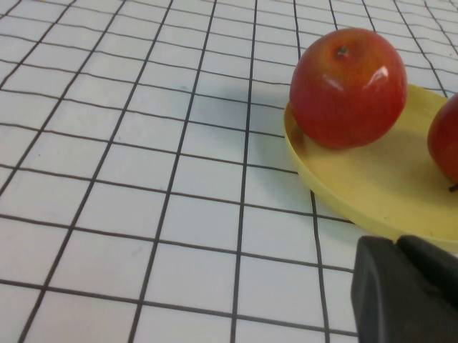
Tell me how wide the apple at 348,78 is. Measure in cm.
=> 7.7 centimetres
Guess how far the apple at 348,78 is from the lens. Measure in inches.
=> 11.0 inches
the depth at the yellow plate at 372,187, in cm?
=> 30.8 centimetres
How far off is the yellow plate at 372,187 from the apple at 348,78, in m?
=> 0.081 metres
